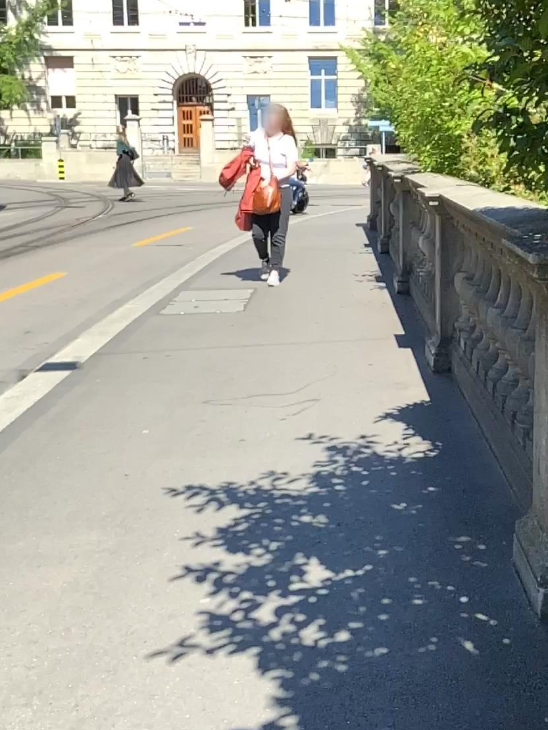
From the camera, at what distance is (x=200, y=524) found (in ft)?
13.0

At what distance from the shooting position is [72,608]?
3.33 metres

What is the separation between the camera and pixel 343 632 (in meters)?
2.99

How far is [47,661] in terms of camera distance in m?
2.98

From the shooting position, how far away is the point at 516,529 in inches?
130

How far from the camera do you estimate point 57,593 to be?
344 cm

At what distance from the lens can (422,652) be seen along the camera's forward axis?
2843mm

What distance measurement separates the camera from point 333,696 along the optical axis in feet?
8.70

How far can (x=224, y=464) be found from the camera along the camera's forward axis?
4.60m
